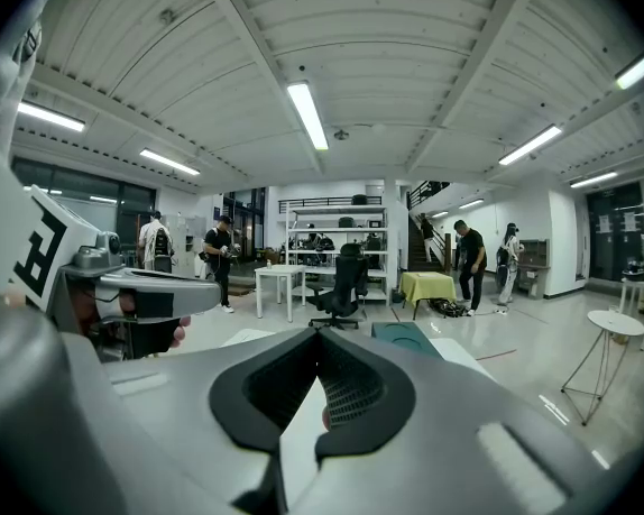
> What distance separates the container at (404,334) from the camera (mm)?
The depth is 468 mm.
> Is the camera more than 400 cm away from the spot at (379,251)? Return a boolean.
False
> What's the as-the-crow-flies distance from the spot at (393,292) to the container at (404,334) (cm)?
Roughly 306.2 cm in a straight line.
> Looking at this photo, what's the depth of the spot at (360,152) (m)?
2.843 m.
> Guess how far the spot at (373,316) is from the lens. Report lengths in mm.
Around 2615 mm.
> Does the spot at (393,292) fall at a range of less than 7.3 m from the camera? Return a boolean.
True
